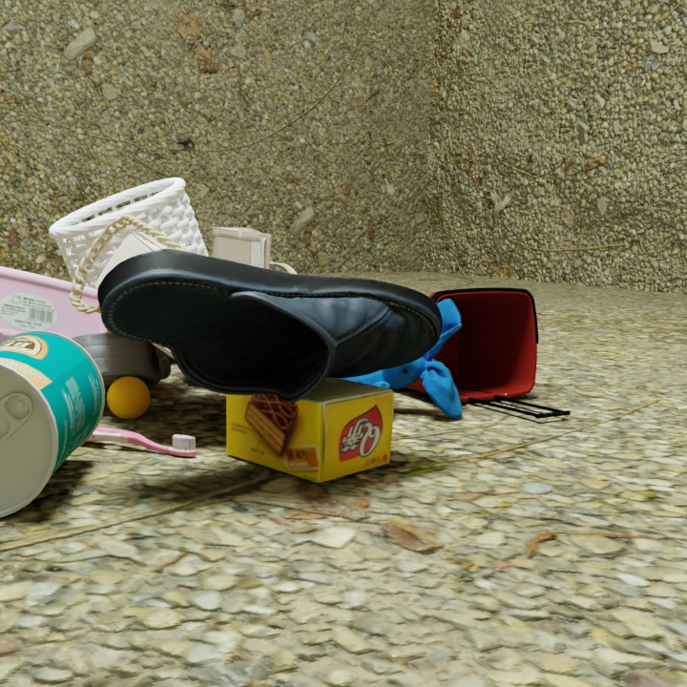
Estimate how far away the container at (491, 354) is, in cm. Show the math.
Edges: (431, 294), (567, 414)
Actual size ~ 19.0 cm
Size in the image = sqrt((567 - 431)**2 + (414 - 294)**2) = 181 px
Focal length ~ 880 px
Depth = focal length * actual size / size in the image = 880 * 19.0 / 181 = 92.4 cm
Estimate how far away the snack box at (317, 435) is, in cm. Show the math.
Edges: (225, 430), (392, 430)
Actual size ~ 12.9 cm
Size in the image = 392 - 225 = 167 px
Depth = focal length * actual size / size in the image = 880 * 12.9 / 167 = 68.0 cm
